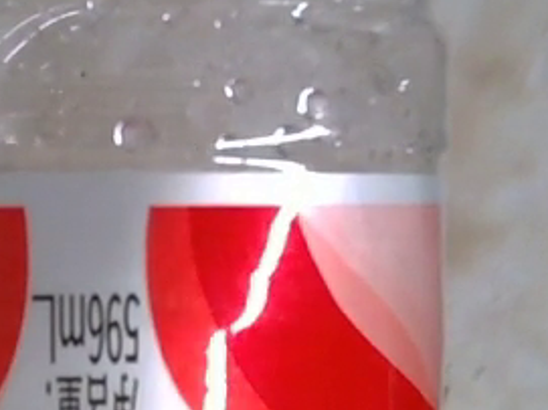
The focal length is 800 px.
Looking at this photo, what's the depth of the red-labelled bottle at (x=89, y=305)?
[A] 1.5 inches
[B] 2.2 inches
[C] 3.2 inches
B
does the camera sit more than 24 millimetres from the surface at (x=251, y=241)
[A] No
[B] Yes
B
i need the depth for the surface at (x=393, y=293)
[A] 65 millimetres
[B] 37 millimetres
A
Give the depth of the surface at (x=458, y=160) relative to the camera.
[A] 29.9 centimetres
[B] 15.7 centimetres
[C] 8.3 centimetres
A
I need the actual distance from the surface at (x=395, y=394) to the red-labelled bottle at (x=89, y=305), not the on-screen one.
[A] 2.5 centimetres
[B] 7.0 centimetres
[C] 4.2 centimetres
A
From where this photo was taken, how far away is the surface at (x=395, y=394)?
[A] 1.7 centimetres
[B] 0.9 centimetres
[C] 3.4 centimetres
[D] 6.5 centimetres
D
